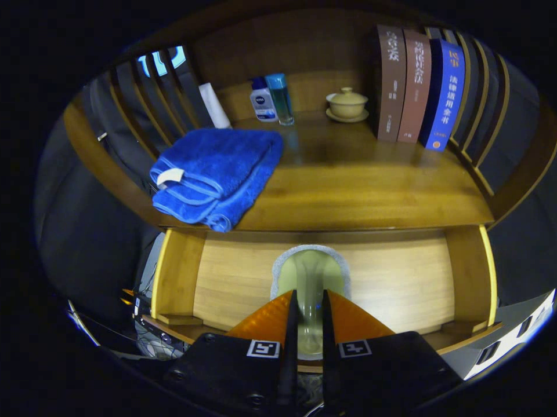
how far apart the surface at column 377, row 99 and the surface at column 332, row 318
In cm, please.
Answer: They're about 34.6 centimeters apart.
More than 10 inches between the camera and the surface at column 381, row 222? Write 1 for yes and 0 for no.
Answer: 0
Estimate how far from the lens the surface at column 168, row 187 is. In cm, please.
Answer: 25.7 centimeters, roughly.
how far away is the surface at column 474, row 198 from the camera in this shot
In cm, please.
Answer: Close to 16.2 centimeters.
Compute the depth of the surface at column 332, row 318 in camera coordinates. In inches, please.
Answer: Looks like 3.3 inches.
